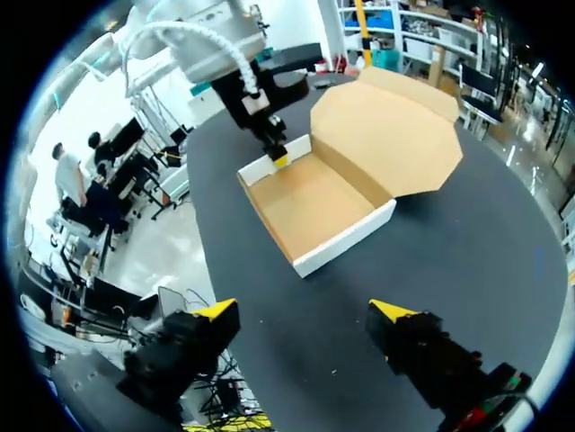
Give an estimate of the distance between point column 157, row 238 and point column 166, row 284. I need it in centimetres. 56
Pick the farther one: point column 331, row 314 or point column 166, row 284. point column 166, row 284
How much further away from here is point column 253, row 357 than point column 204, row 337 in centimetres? 12
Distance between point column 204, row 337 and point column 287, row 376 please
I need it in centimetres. 16
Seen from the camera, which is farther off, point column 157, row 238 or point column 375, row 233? point column 157, row 238
